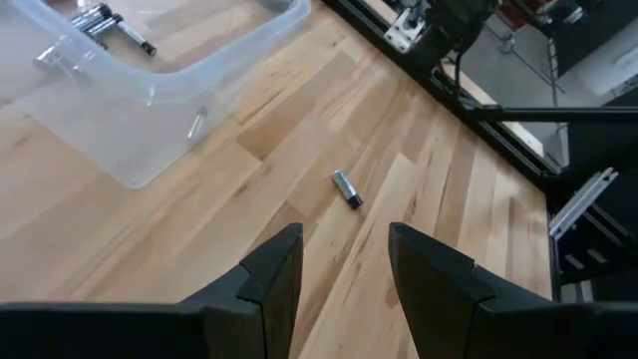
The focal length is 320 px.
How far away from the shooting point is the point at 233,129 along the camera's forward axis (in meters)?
0.349

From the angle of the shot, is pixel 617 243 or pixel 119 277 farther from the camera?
pixel 617 243

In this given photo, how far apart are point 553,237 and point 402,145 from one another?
0.340m

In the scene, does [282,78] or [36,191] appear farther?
[282,78]

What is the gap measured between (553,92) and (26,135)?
4.927 m

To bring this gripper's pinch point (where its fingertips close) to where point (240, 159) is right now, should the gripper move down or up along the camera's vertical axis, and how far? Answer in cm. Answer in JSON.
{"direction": "up", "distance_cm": 4.3}

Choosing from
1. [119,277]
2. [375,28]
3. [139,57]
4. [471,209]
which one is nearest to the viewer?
[119,277]

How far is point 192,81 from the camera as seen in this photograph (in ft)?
0.547

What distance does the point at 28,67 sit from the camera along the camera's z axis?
0.278 meters

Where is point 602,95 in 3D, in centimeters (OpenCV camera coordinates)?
(331.5, -102.5, 376.1)

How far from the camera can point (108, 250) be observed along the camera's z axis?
240 mm

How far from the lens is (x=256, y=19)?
0.463 meters

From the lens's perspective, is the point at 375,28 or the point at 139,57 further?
the point at 375,28

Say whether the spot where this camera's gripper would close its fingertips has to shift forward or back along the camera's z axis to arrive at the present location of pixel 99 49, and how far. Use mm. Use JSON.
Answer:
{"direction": "forward", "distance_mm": 39}

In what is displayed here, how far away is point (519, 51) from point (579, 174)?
441.2cm

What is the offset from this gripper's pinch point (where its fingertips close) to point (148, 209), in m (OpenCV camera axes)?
(-0.154, 0.004, 0.158)

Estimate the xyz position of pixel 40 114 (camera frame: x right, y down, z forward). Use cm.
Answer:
(-23.2, -5.6, 26.4)

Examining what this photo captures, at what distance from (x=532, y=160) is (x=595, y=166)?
0.323 ft

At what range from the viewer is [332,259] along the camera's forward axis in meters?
0.328

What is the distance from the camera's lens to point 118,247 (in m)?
0.245

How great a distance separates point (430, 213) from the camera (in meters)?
0.435

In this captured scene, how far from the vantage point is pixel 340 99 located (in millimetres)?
464

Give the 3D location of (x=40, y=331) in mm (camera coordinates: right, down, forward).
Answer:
(-31, 16, 35)

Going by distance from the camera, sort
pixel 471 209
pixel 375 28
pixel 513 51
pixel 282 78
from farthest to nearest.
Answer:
pixel 513 51 → pixel 375 28 → pixel 471 209 → pixel 282 78

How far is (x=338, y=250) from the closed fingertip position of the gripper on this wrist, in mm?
234

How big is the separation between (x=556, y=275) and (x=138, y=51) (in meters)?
0.664

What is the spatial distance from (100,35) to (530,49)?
16.299ft
